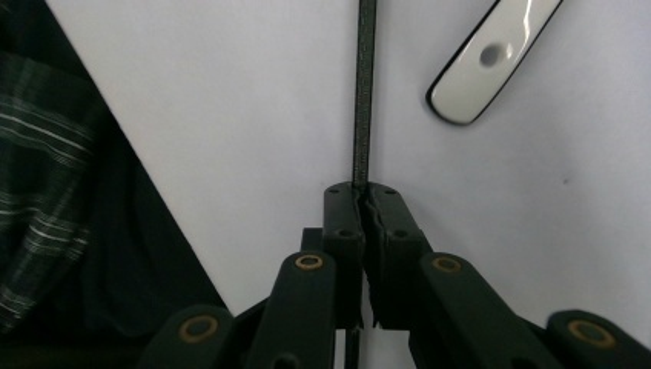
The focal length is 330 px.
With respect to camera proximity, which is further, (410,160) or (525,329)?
(410,160)

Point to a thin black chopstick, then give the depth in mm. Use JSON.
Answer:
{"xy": [364, 93], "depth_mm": 99}

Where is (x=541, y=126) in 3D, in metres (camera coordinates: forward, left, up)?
(0.097, -0.064, 0.017)

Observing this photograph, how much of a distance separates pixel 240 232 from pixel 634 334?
12.9 cm

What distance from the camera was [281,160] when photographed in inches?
4.14

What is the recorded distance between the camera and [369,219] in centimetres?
8.3

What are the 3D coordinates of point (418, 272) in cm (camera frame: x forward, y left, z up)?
(6.7, -1.9, -1.8)

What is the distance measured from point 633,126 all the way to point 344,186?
0.278 ft

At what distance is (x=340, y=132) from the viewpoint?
0.336 feet

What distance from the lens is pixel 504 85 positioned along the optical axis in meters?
0.096

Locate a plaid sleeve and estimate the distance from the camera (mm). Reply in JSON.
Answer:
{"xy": [39, 191], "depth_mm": 187}

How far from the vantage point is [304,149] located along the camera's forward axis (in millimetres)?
104

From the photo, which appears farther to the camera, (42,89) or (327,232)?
(42,89)

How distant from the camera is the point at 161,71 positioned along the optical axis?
0.341 feet

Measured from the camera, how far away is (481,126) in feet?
0.324

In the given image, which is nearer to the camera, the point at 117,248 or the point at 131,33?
the point at 131,33

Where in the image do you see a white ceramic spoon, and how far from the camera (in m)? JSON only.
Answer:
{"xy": [492, 62], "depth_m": 0.095}

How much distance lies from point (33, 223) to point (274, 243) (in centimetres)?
16.9

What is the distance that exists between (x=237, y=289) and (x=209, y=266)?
0.012 m

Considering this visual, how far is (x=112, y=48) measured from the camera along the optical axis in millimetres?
104
